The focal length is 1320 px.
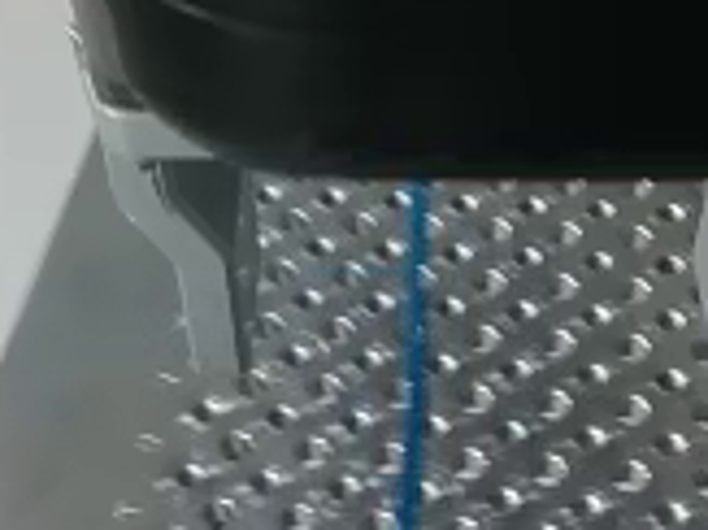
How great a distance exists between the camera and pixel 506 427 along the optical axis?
0.35 metres

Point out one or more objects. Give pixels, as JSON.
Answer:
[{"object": "blue cable", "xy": [419, 406]}]

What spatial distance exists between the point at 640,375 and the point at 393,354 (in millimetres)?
67

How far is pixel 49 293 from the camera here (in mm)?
387

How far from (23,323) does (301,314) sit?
80 millimetres

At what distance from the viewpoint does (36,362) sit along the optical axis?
372 millimetres

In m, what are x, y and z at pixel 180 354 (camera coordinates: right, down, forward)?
(-0.048, 0.025, 0.369)

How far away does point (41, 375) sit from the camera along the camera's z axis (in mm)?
369

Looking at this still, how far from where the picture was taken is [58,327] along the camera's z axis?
14.94 inches

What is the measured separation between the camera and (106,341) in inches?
14.77

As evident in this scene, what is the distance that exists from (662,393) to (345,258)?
9.9 centimetres

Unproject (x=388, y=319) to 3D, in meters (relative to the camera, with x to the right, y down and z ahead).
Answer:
(0.010, 0.015, 0.369)

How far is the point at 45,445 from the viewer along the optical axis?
35.6 centimetres

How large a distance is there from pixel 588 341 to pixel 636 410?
24 mm

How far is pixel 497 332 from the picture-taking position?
0.36 m
